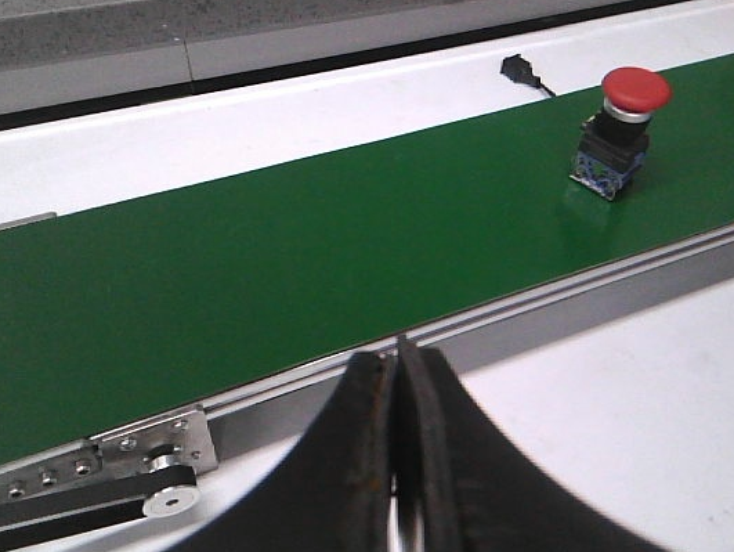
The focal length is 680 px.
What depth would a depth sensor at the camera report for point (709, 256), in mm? Roughly 436 mm.
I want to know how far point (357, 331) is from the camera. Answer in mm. Around 361 mm.
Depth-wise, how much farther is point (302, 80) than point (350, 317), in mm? Looks like 240 mm.
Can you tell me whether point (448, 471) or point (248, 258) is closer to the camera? Point (448, 471), I think.
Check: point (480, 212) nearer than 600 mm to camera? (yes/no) yes
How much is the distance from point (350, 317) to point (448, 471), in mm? Somewhere around 287 mm.
